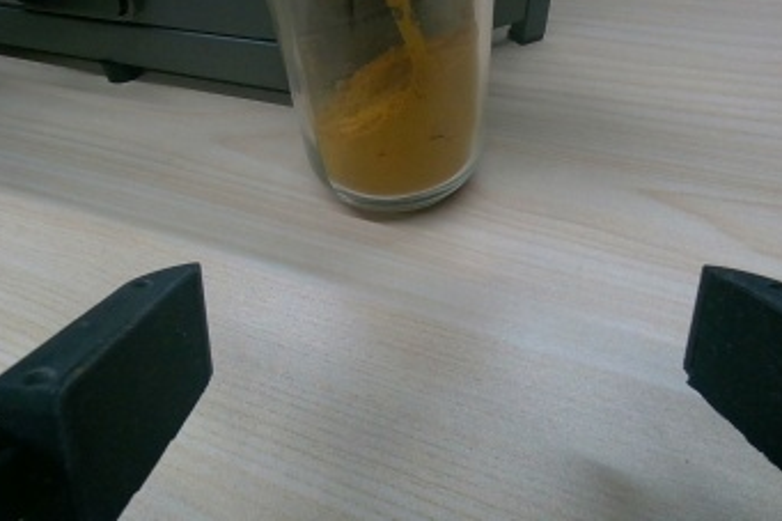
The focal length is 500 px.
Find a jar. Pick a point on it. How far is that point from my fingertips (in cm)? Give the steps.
Where the fingertips would meet: pixel (439, 283), depth ≈ 11.2 cm
Jar: pixel (381, 30), depth ≈ 11.8 cm
Ahead = object depth − fingertip depth = 11.8 − 11.2 = 0.6 cm
Right of the fingertips ≈ -1.3 cm
Down from the fingertips ≈ -6.0 cm
Total distance = √(ahead² + right² + down²) = √(0.6² + (-1.3)² + (-6.0)²) = 6.2 cm
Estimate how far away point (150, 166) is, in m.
0.188
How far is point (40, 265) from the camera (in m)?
0.157
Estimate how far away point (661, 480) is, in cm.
10.6
